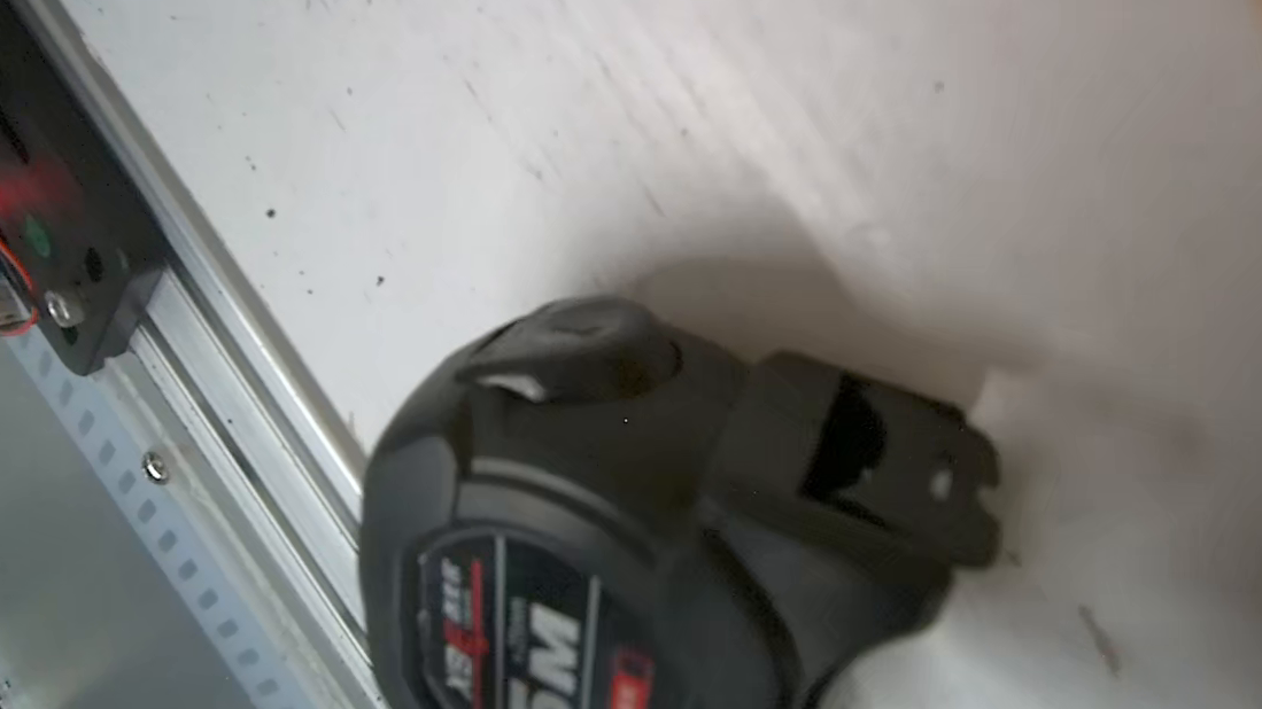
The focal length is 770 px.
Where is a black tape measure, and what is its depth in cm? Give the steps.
Location: (662, 523)
Endpoints: (405, 404), (836, 672)
Apparent span = sqrt((836 - 405)^2 + (672 - 404)^2) = 508 px
Actual span ≈ 5.4 cm
Distance from the camera = focal length * actual span / apparent span = 770 * 5.4 / 508 = 8.2 cm
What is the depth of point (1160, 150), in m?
0.075
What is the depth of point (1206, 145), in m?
0.073
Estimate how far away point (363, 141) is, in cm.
13.3
